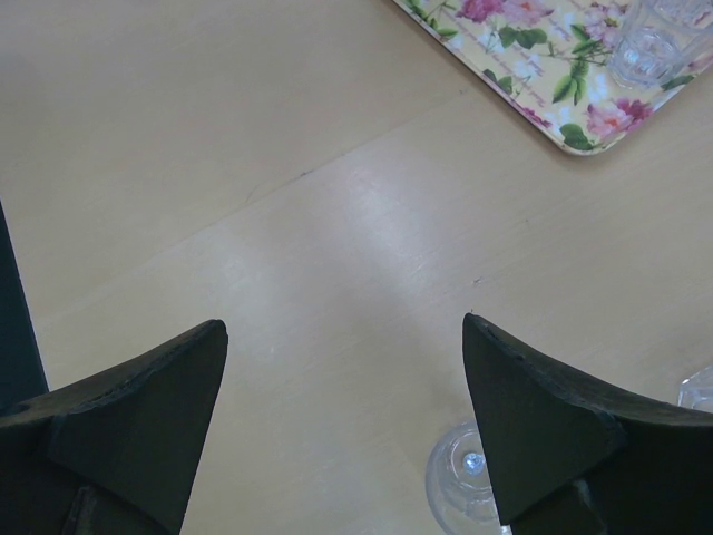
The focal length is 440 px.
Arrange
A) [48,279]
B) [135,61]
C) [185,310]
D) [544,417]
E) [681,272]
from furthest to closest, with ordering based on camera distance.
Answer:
[135,61] → [48,279] → [185,310] → [681,272] → [544,417]

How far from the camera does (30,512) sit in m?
0.064

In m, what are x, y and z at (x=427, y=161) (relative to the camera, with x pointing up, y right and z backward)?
(0.084, 0.052, -0.337)

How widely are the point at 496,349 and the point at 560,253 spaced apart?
0.224m

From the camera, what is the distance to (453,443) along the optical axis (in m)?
0.289

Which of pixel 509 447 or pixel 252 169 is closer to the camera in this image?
pixel 509 447

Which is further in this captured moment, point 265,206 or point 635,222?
point 265,206

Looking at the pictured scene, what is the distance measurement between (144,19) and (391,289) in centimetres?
35.2

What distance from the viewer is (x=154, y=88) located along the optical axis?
39.3cm

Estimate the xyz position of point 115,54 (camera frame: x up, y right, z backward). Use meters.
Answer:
(0.204, -0.229, -0.410)

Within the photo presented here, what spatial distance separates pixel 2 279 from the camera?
0.372 meters

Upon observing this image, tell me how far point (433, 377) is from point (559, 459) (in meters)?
0.228

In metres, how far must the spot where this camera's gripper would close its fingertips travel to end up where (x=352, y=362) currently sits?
0.169

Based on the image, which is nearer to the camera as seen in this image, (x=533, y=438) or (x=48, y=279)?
(x=533, y=438)

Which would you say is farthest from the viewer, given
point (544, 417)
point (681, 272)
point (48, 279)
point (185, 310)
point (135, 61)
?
point (135, 61)

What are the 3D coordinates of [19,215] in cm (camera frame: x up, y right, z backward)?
(4.9, -30.0, -38.5)

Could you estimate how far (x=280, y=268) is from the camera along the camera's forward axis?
13.23 inches

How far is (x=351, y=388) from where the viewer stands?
1.011 ft

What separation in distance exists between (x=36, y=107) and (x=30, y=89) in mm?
22

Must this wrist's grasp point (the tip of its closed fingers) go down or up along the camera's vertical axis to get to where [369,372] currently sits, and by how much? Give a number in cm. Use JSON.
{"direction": "down", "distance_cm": 5.2}

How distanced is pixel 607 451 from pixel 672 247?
29.7 cm

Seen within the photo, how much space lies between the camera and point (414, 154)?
340 millimetres

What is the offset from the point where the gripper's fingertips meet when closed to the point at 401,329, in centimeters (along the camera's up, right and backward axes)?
(-2.2, 3.5, -16.3)

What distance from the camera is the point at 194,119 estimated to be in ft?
1.243

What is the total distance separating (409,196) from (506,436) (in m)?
0.247

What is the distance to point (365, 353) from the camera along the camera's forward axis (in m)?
0.312

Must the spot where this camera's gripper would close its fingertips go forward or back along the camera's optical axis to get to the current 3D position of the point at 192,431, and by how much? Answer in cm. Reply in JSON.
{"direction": "back", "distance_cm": 3.1}
